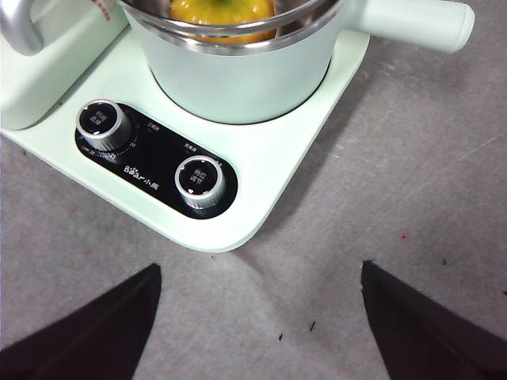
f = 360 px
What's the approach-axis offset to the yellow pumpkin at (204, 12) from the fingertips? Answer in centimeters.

17.9

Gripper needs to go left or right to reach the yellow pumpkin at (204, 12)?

left

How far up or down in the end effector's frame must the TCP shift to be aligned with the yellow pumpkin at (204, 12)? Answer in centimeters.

9.7 up

